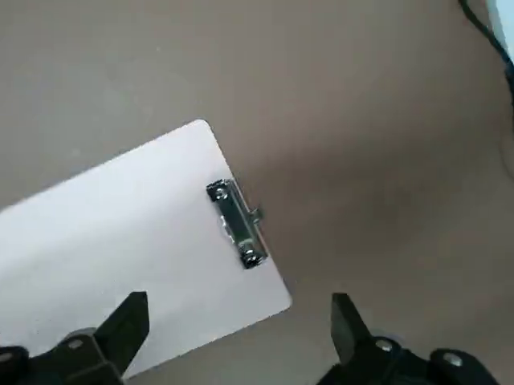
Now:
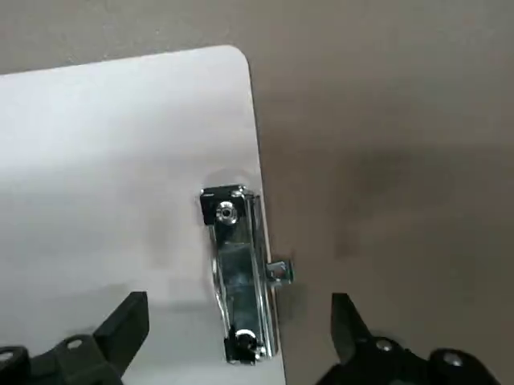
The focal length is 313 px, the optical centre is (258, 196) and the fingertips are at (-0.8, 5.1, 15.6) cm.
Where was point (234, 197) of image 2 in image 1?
[221, 185]
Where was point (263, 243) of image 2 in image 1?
[243, 203]
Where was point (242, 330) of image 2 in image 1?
[246, 249]
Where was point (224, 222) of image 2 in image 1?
[221, 198]
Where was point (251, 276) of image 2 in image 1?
[242, 221]
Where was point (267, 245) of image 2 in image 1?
[245, 204]
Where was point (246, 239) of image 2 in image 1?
[234, 203]
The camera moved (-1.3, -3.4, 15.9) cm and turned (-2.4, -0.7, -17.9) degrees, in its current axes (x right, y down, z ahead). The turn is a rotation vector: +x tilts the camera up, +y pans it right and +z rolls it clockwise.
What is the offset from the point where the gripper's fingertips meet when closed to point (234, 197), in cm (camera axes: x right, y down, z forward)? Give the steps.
In image 1: (221, 185)
Lens distortion: small
Corrected for the turn = (221, 185) rotated by (2.4, 0.7, 17.9) degrees = (232, 162)
Parallax in y = 162 - 197 = -35 px
Pixels from centre = 162 - 196 = -34 px
Depth = (focal length * move down - pixels from centre * move ahead) / parallax = (313 * (-3.4) - (-34) * 15.9) / (-35) = (-1064.2 - (-540.6)) / (-35) = -523.6 / (-35) = 15.0 cm
Right of the camera = (x - centre x) * depth / focal length = (234 - 258) * 15.0 / 313 = -1.2 cm
Down from the camera = (y - centre y) * depth / focal length = (197 - 196) * 15.0 / 313 = 0.0 cm
Offset = (right, down, depth) - fingertips = (-1.2, 0.0, 15.0) - (-0.8, 5.1, 15.6) = (-0.4, -5.1, -0.6) cm
If I closed now, would that point be between the fingertips? no
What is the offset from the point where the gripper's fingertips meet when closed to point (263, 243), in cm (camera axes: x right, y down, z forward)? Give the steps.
In image 1: (243, 203)
Lens distortion: small
Corrected for the turn = (243, 203) rotated by (2.4, 0.7, 17.9) degrees = (247, 186)
Parallax in y = 186 - 243 = -57 px
Pixels from centre = 186 - 196 = -10 px
Depth = (focal length * move down - pixels from centre * move ahead) / parallax = (313 * (-3.4) - (-10) * 15.9) / (-57) = (-1064.2 - (-159)) / (-57) = -905.2 / (-57) = 15.9 cm
Right of the camera = (x - centre x) * depth / focal length = (263 - 258) * 15.9 / 313 = 0.3 cm
Down from the camera = (y - centre y) * depth / focal length = (243 - 196) * 15.9 / 313 = 2.4 cm
Offset = (right, down, depth) - fingertips = (0.3, 2.4, 15.9) - (-0.8, 5.1, 15.6) = (1.1, -2.7, 0.3) cm
If I closed now, would that point be between the fingertips? no
